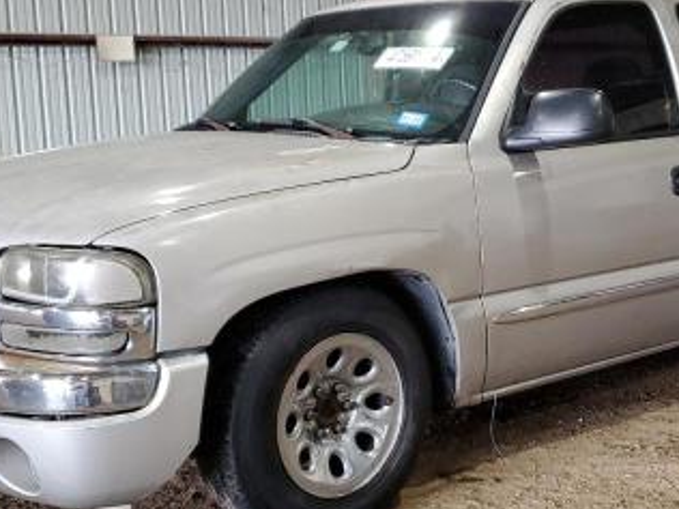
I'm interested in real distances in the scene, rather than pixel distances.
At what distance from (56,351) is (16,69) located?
9.29 meters

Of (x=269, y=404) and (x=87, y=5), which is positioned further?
(x=87, y=5)

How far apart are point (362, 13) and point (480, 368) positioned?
5.53 ft

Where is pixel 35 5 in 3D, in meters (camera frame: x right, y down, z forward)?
(-3.18, -2.61, 11.56)

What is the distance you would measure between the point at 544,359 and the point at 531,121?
2.83 feet

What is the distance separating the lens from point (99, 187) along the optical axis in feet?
10.5

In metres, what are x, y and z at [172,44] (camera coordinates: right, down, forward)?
(-1.89, -2.41, 12.46)

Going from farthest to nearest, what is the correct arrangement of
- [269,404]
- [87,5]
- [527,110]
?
[87,5] → [527,110] → [269,404]

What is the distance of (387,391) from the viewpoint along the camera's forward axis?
11.2 feet

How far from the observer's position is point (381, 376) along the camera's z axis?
341cm

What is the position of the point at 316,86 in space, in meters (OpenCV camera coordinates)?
(-0.09, -0.67, 4.29)

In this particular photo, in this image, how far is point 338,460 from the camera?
3379 millimetres

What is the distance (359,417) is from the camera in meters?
3.39

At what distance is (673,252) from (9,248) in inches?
97.8

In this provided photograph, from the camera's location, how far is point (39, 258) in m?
2.89

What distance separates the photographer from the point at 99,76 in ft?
39.5

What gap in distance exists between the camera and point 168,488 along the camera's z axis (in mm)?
3881

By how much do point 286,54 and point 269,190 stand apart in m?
1.59

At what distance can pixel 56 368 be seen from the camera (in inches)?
112

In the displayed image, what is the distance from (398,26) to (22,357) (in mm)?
2034

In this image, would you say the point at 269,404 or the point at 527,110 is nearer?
the point at 269,404

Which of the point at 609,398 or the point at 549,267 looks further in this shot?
the point at 609,398

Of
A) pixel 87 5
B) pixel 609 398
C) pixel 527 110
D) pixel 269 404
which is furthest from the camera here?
pixel 87 5
